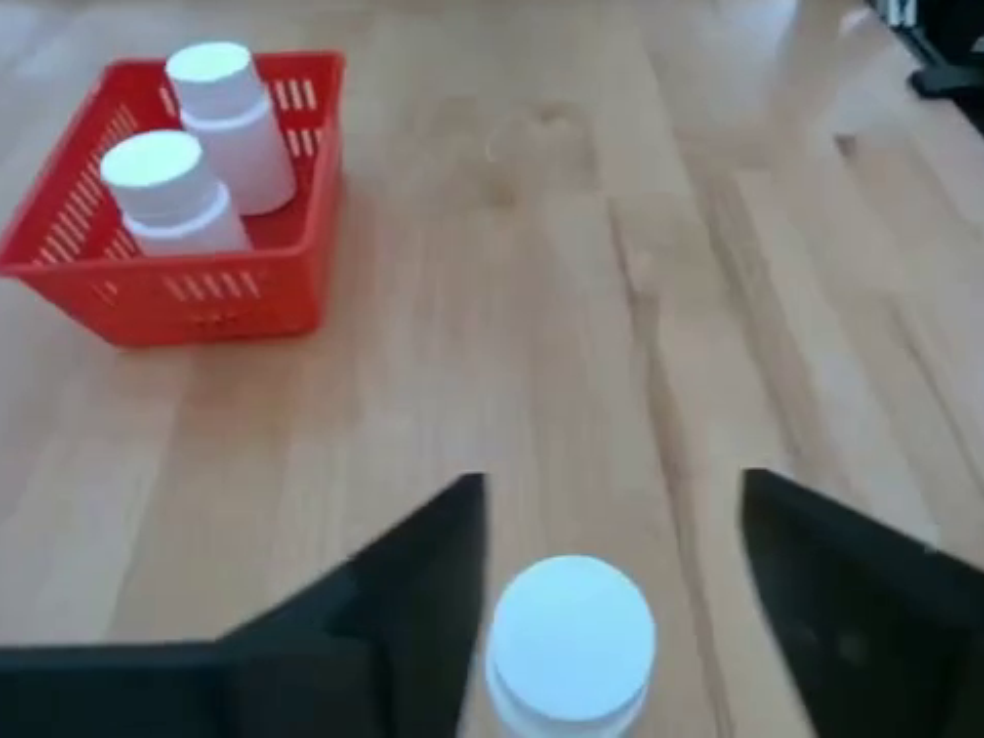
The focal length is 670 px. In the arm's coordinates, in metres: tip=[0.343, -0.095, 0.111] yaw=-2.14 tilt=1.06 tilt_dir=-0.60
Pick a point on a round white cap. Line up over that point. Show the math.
Round white cap: pixel (570, 640)
Going straight down, the gripper lands at: (584, 605)
Gap right in the picture ~ -0.003 m
Gap up in the picture ~ -0.008 m
Picture right, in the arm's axes = (cos(yaw), sin(yaw)) = (cos(-2.14), sin(-2.14)) = (-0.539, -0.842)
Picture up, in the arm's axes = (-sin(yaw), cos(yaw)) = (0.842, -0.539)
Move = gap right * picture right + gap up * picture up = -0.003 * (-0.539, -0.842) + (-0.008) * (0.842, -0.539) = (-0.005, 0.007) m
Goal = tip + move = (0.343, -0.095) + (-0.005, 0.007) = (0.338, -0.088) m
Distance to move = sqrt((-0.005)**2 + 0.007**2) = 0.009 m
Lined up already (within 0.02 m)? 0.009 < 0.02, so yes
